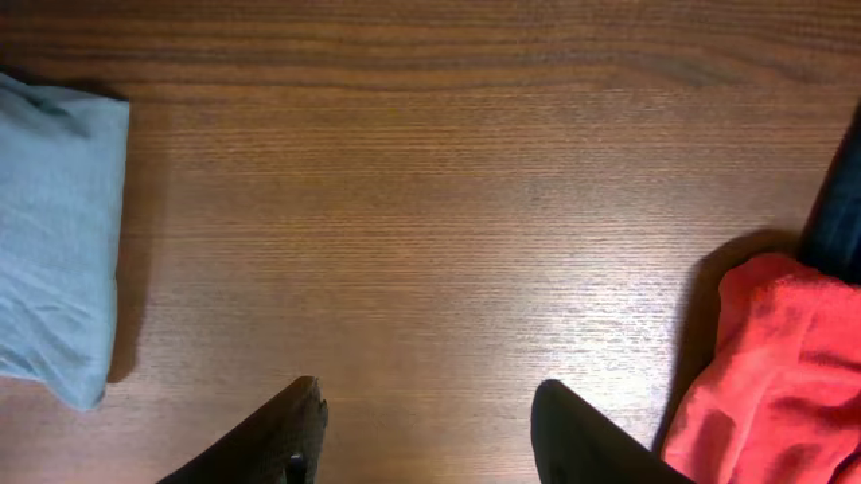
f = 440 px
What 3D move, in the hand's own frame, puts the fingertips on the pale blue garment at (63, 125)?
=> left 0.17 meters; up 0.04 meters; forward 0.13 meters
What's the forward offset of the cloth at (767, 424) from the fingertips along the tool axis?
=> 0.10 meters
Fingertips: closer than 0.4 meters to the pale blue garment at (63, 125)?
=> yep
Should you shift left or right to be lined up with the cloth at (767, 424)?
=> right
